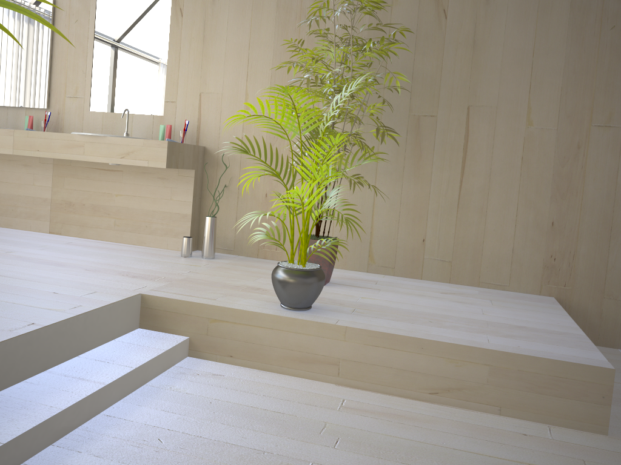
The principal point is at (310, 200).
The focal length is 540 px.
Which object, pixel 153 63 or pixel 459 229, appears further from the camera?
pixel 153 63

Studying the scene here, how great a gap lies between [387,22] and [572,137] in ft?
4.55

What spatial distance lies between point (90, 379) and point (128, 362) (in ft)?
0.67

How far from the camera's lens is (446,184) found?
3.52 metres

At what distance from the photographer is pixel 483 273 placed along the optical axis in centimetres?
347

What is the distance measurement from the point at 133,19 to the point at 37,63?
90cm

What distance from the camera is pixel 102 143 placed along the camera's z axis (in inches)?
141

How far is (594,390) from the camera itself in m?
2.08

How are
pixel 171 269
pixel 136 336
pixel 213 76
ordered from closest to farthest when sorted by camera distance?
1. pixel 136 336
2. pixel 171 269
3. pixel 213 76

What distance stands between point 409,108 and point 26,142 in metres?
2.64

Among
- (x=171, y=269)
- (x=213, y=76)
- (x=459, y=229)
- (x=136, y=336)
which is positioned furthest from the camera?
(x=213, y=76)

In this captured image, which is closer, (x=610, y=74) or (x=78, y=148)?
(x=610, y=74)

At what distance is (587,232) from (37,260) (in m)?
3.33

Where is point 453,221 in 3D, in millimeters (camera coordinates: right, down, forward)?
(934, 137, 3512)

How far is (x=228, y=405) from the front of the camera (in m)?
2.05

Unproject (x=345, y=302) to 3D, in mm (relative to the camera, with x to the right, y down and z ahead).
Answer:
(183, 527, 2764)

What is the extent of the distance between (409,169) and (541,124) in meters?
0.86

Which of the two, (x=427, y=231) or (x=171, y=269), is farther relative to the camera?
(x=427, y=231)

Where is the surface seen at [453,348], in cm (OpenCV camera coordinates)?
(59, 61, 222)

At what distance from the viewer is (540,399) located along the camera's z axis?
213cm

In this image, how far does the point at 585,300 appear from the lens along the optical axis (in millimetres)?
3319

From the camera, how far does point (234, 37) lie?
12.7ft

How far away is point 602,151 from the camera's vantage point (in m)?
3.27
